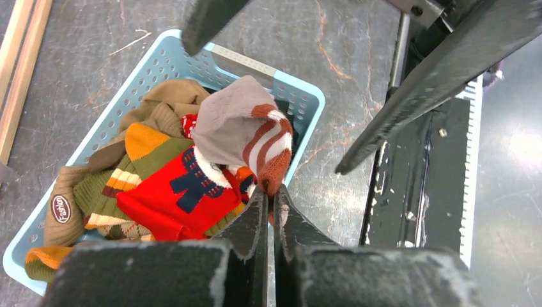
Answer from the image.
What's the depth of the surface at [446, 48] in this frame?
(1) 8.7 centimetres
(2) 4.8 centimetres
(1)
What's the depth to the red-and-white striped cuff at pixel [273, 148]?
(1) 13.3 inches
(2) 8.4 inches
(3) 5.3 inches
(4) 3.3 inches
(3)
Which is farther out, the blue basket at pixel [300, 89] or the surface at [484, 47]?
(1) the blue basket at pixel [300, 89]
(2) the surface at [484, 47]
(1)
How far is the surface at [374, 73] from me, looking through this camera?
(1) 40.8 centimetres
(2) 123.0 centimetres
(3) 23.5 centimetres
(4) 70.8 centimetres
(1)
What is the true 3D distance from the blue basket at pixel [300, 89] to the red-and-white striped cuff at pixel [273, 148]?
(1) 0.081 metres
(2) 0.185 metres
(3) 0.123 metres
(2)
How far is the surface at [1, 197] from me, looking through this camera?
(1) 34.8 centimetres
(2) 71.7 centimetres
(1)
